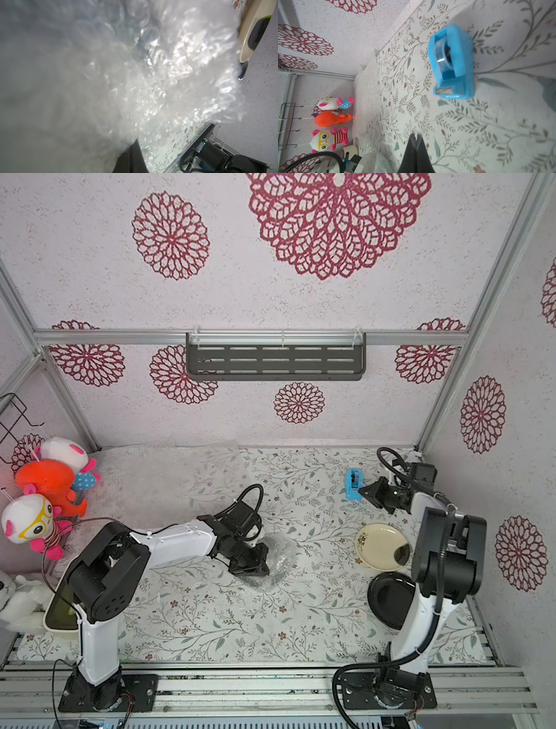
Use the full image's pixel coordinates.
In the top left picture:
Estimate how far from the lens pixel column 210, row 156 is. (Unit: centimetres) 30.3
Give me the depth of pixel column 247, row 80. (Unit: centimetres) 42.0
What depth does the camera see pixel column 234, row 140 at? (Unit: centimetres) 54.0
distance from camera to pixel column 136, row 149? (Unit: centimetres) 7.4
